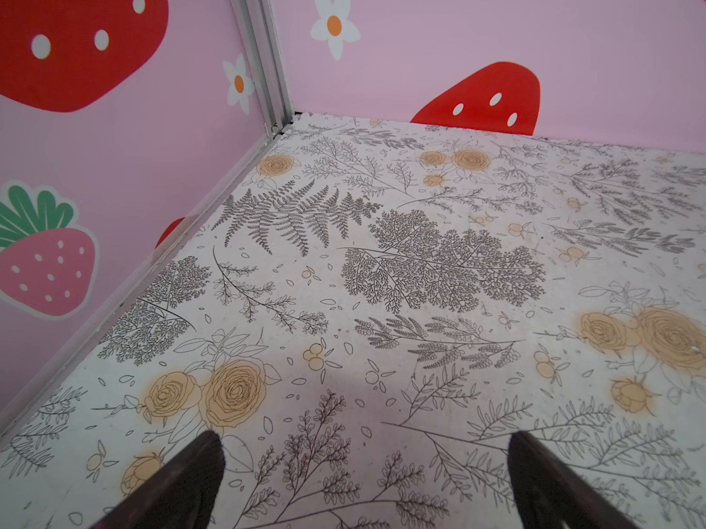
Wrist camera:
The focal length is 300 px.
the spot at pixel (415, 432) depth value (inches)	6.3
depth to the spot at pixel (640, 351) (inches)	6.8
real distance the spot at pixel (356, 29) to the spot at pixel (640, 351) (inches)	15.9
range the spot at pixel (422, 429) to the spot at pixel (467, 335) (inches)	2.5
